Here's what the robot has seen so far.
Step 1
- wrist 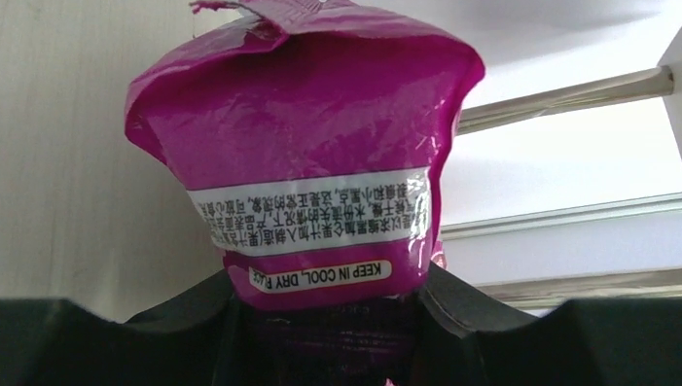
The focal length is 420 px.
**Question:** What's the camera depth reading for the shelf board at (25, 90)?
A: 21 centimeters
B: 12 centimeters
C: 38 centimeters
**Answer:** B

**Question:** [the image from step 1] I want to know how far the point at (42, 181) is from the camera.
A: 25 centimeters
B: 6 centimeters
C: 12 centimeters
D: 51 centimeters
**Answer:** C

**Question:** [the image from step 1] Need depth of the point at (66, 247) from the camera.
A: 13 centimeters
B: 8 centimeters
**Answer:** A

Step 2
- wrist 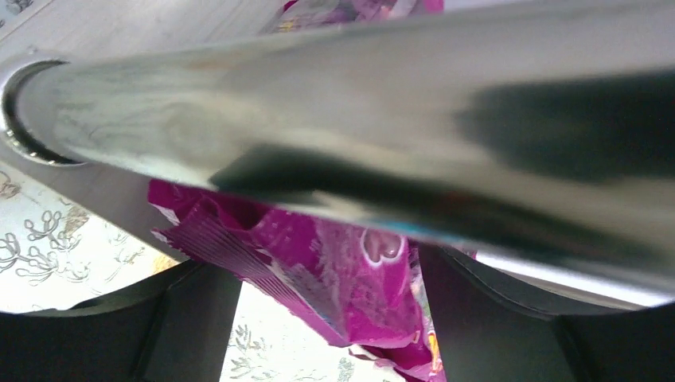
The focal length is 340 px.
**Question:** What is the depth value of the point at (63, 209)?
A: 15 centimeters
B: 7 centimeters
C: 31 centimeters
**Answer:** A

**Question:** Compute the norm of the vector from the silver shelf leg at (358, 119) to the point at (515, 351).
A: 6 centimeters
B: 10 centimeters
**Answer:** A

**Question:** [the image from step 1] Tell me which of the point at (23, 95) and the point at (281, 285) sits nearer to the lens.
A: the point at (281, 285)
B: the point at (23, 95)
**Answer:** A

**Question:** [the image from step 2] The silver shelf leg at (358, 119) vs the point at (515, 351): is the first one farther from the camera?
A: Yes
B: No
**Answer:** B

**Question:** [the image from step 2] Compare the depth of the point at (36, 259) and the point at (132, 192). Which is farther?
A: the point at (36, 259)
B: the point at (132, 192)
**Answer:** A

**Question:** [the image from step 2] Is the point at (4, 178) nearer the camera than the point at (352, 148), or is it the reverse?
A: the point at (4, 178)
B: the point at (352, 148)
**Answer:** B

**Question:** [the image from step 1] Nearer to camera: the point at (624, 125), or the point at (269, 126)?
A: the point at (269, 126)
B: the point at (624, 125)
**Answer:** A

